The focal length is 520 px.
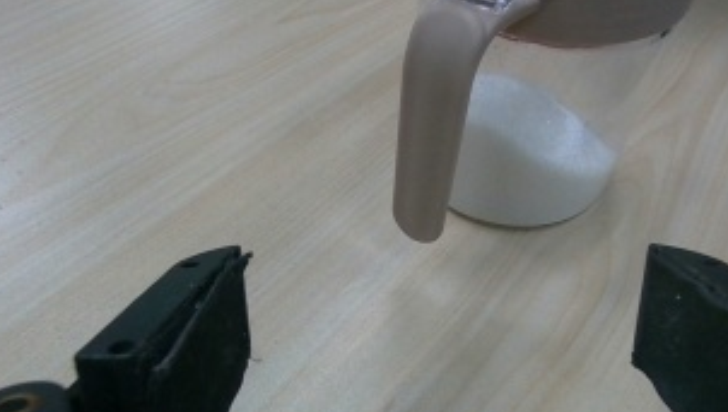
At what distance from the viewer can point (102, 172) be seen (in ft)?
0.690

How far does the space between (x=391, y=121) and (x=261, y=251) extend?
3.38 inches

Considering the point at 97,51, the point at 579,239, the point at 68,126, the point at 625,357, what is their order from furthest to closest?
1. the point at 97,51
2. the point at 68,126
3. the point at 579,239
4. the point at 625,357

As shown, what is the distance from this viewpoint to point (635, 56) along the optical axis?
0.469ft

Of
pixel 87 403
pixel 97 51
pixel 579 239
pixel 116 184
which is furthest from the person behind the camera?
pixel 97 51

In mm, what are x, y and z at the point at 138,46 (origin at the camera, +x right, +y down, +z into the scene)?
(-111, -79, 272)

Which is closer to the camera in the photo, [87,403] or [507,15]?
[87,403]

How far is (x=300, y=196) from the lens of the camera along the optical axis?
7.94 inches

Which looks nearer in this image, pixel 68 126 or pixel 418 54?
pixel 418 54

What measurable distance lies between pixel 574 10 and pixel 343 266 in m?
0.104

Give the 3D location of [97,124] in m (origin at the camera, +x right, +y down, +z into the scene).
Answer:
(-0.112, -0.034, 0.230)

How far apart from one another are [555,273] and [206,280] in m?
0.129

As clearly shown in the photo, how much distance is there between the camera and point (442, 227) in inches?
6.07

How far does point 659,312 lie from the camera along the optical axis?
3.26 inches

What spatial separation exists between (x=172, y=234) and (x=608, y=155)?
15.9cm

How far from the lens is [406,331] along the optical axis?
161mm

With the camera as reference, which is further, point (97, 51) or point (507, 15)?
point (97, 51)

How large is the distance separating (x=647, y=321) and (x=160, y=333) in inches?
3.07

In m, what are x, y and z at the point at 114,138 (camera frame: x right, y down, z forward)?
(-0.102, -0.027, 0.224)

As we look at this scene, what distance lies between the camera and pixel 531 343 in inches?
6.20

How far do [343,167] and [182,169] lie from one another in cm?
6.3

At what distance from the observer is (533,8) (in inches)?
4.88

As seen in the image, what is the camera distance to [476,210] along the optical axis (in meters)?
0.187
